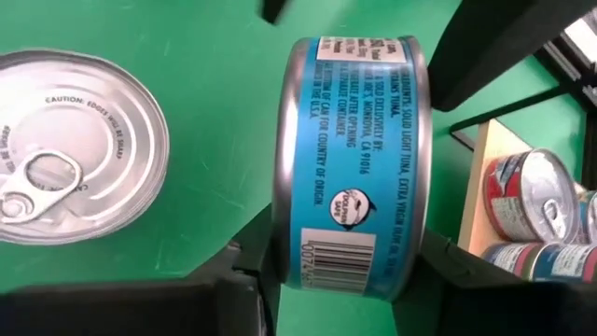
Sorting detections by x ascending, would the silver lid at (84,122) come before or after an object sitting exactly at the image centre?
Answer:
Before.
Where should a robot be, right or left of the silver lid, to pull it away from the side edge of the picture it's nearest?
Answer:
Right.
